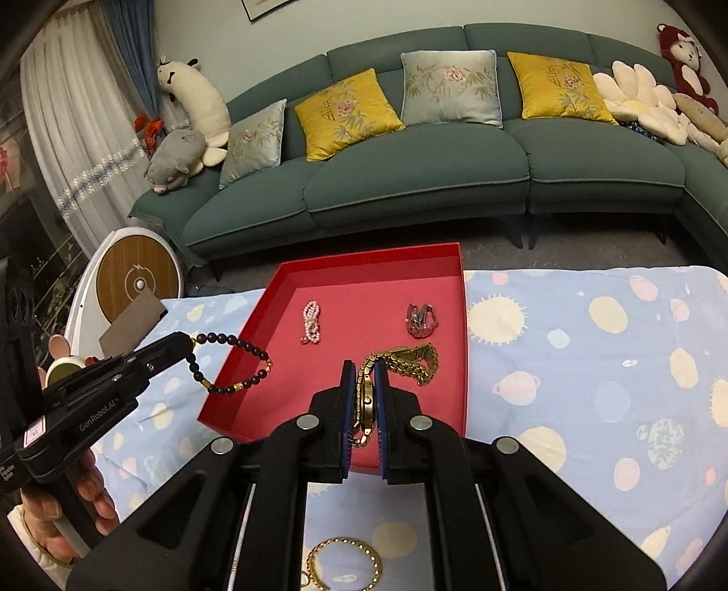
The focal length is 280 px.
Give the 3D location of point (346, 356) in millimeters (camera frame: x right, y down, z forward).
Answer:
(-20, 66, 296)

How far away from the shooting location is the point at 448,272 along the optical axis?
13.09 inches

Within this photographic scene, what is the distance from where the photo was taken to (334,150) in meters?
1.031

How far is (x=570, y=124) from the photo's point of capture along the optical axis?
2.095 feet

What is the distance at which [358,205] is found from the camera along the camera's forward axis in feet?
2.714

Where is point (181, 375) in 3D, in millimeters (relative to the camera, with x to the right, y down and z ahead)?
(-278, 122, 347)

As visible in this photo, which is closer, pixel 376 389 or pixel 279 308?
pixel 376 389

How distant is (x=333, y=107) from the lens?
100.3cm

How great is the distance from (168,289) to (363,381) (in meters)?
1.356

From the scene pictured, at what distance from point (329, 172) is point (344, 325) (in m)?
0.717

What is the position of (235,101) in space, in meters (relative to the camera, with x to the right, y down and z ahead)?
(-0.803, -1.202, 1.291)

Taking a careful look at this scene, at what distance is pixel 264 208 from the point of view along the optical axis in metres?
0.930

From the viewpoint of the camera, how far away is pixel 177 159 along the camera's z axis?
1009 millimetres

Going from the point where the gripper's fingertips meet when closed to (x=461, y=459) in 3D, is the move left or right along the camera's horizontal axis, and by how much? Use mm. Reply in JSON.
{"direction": "right", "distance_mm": 23}

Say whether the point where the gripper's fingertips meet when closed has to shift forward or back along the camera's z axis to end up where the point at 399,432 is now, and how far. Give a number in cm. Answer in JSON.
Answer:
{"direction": "back", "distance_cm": 5.3}

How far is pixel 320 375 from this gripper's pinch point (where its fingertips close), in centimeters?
17.2

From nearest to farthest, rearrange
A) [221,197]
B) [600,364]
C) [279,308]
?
1. [600,364]
2. [279,308]
3. [221,197]

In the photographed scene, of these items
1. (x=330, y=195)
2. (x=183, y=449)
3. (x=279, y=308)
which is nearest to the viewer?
(x=183, y=449)

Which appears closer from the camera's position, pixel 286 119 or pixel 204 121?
pixel 286 119

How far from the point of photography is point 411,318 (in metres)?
0.292

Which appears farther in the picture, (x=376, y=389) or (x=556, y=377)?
(x=556, y=377)

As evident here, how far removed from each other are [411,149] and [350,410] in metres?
0.880

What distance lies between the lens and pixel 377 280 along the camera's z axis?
0.366 metres

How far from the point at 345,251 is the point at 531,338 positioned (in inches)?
40.15

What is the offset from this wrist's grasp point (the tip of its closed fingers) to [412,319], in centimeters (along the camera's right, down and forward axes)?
(4.9, -1.1, 16.0)

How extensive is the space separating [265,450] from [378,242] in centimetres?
113.3

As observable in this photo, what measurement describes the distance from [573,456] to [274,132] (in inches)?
57.36
